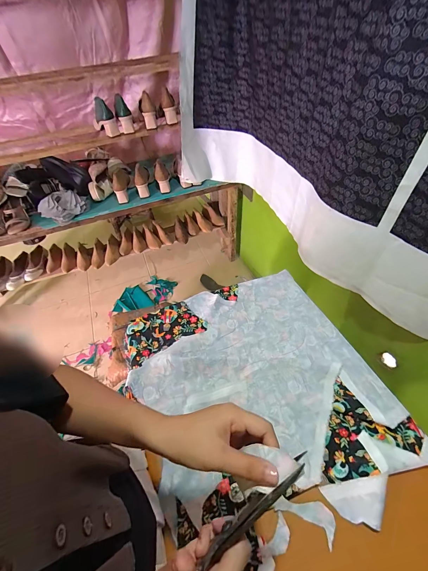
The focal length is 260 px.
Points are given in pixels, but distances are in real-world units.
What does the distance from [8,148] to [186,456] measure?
1503 mm

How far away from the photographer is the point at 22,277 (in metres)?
1.349

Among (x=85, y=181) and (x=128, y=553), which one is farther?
(x=85, y=181)

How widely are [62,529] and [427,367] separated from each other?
893 millimetres

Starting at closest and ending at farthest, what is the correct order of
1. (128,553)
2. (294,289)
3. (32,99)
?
(128,553) → (294,289) → (32,99)

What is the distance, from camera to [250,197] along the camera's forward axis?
132.0cm

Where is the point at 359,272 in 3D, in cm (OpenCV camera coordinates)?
(42.9, -3.9, 75.2)

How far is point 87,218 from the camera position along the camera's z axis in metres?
1.142

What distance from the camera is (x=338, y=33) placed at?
560 millimetres

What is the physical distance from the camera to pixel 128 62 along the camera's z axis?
41.36 inches

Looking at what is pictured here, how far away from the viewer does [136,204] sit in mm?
1185

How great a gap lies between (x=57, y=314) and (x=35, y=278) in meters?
0.263

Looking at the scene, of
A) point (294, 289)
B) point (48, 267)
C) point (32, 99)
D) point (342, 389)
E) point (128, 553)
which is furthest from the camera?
point (48, 267)

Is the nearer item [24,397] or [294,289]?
[24,397]

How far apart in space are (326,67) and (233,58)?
505 millimetres

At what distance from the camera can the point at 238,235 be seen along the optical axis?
5.056 feet

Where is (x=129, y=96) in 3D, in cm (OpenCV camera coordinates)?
(-40.3, -90.6, 122.4)

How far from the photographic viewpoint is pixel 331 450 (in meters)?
0.462

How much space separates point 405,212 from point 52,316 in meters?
1.731

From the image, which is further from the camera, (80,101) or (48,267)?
(48,267)

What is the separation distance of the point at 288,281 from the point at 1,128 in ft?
4.759

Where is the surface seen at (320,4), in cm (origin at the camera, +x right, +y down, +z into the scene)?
(25.2, -66.4, 60.4)

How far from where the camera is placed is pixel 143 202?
1.183m
